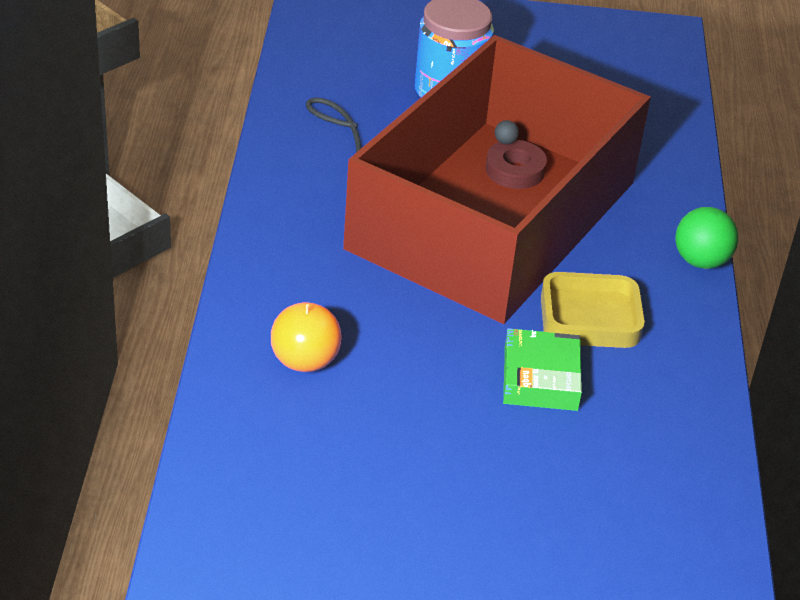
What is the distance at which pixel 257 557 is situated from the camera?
1.437 meters

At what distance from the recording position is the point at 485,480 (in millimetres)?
1523

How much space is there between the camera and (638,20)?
215.1 cm

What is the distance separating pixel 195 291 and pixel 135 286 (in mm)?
104

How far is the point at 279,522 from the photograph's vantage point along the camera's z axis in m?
1.469

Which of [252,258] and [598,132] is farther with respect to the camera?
[598,132]

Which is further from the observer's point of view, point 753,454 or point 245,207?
point 245,207

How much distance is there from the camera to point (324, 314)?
5.217 ft

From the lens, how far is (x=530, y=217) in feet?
5.345

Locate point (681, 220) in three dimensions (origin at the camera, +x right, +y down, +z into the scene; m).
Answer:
(0.303, -0.086, 1.762)

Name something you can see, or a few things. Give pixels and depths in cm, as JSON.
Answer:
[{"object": "box", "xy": [542, 369], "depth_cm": 160.1}, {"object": "tray", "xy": [593, 308], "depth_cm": 171.1}]

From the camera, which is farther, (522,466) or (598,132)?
(598,132)

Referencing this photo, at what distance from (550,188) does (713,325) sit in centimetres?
26.6

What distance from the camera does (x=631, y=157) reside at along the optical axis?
6.021ft

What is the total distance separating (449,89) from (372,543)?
1.896ft

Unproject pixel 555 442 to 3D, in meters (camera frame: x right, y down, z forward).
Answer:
(0.149, 0.136, 1.566)

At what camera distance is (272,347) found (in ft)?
5.251

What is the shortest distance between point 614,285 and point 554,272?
0.214 ft
